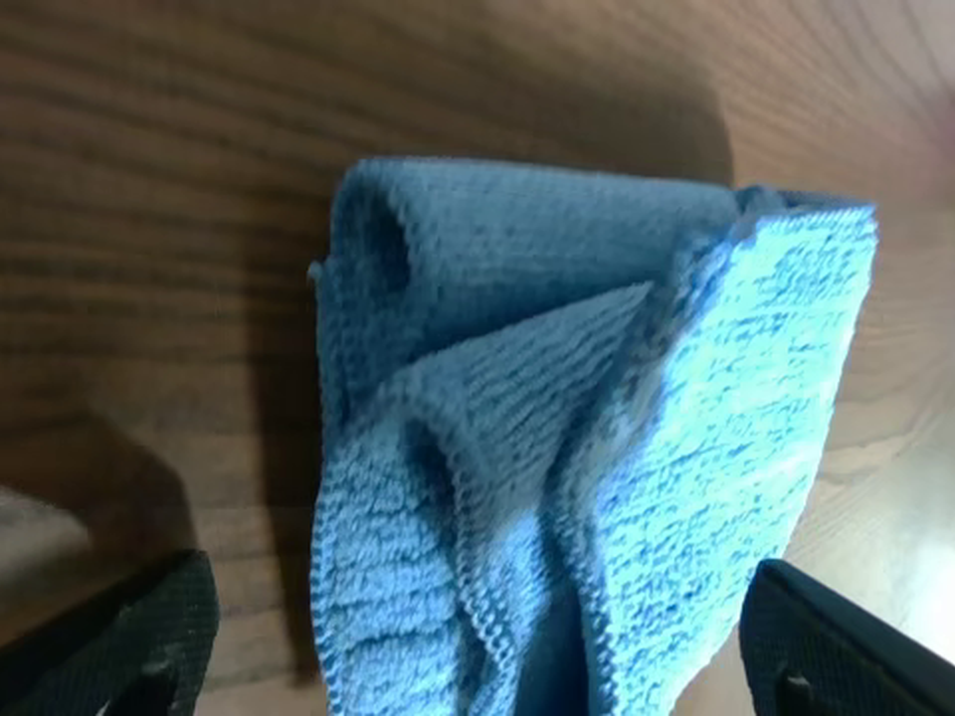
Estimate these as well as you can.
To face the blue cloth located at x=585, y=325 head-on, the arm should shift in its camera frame up.
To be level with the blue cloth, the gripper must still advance 1.9 centimetres.
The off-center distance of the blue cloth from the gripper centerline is 1.8 centimetres right.
